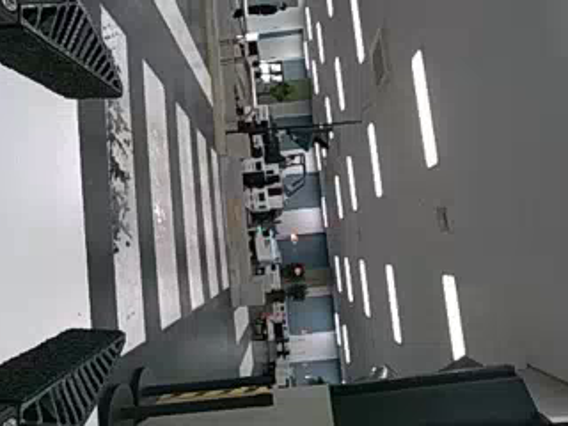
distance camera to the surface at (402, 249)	5.683 m
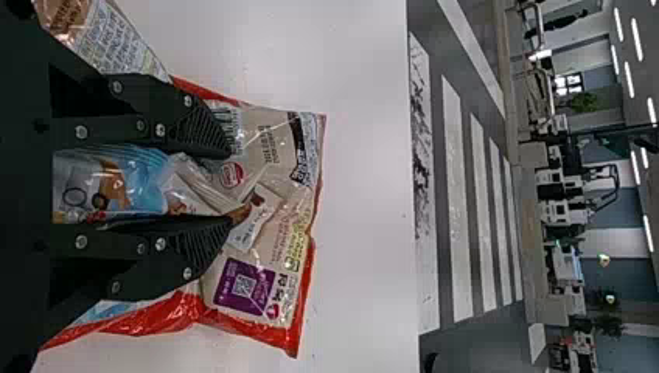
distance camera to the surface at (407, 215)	0.464 m
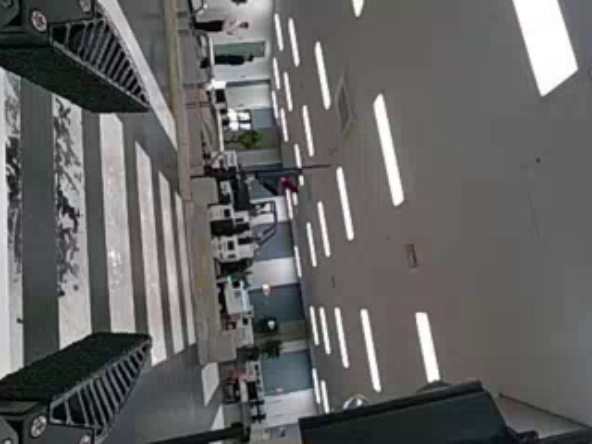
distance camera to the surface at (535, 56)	2.130 m
